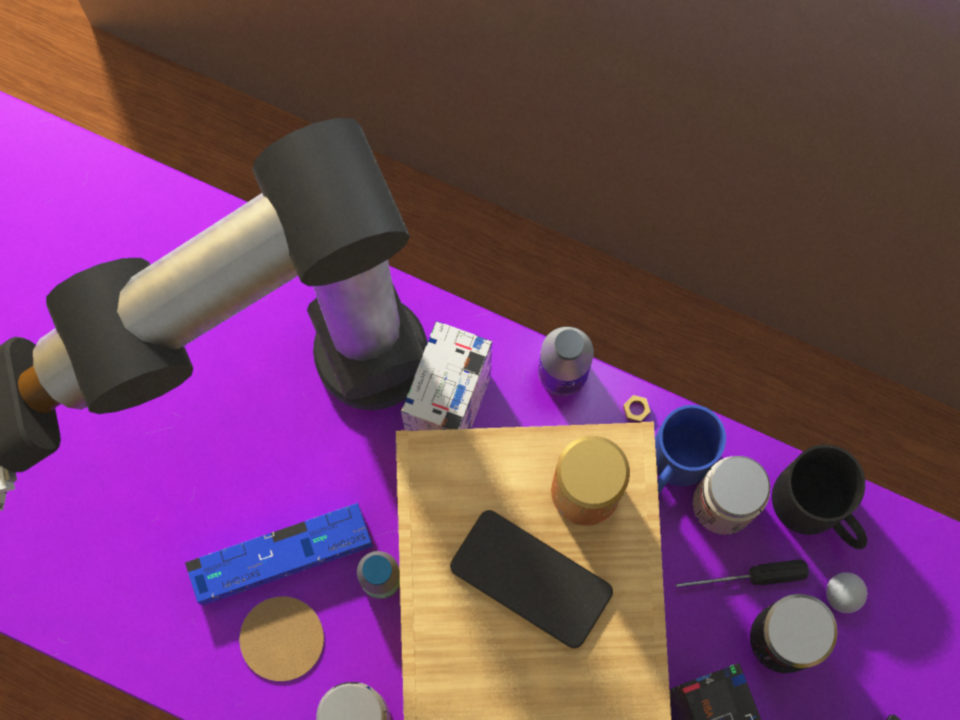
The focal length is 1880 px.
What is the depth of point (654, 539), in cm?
178.0
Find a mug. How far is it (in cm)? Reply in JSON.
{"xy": [688, 445], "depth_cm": 203.8}
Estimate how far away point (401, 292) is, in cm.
207.9
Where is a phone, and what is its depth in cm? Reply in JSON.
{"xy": [531, 579], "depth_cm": 176.4}
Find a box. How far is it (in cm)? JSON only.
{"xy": [448, 381], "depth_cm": 188.6}
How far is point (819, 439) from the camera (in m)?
2.831
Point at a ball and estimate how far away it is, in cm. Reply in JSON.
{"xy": [846, 592], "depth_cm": 196.6}
